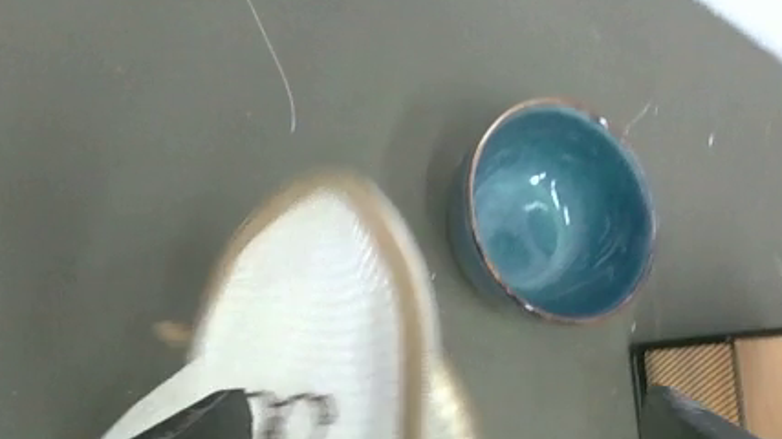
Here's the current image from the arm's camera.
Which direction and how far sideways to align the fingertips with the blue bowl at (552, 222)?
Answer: Right by 7.6 centimeters.
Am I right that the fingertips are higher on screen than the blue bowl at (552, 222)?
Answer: No.
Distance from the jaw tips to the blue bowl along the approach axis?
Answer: About 29.3 centimeters.
